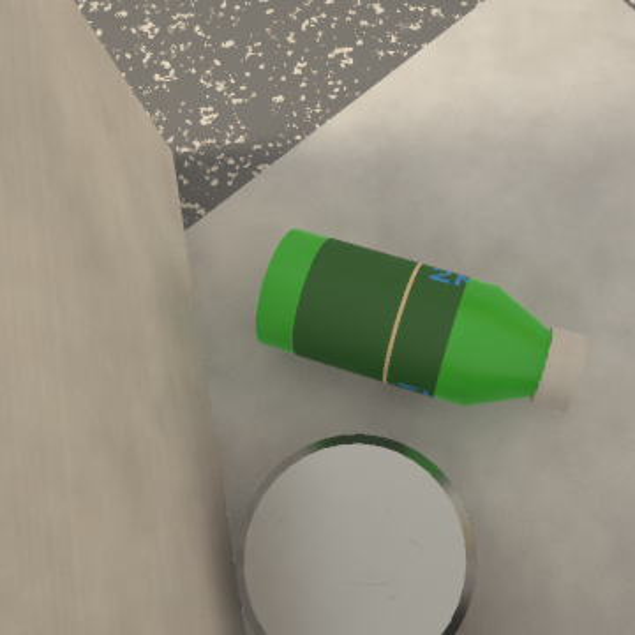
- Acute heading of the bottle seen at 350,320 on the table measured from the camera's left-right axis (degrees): 20°
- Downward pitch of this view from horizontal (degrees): 71°
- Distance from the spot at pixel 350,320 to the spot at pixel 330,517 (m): 0.070 m
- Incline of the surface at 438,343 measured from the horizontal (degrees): 23°
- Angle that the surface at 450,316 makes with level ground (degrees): 2°
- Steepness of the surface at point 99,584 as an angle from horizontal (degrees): 90°
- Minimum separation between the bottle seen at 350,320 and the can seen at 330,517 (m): 0.021 m
